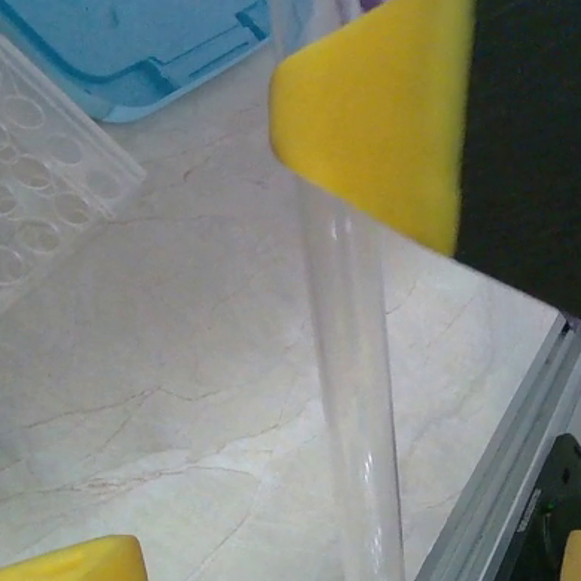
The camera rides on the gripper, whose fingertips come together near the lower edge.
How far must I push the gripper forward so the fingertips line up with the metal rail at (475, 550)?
19.5 centimeters ahead.
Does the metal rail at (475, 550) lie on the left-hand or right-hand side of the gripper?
Hmm, right.
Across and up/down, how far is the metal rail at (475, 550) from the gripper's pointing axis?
Shift 7.8 centimeters to the right and 19.6 centimeters down.
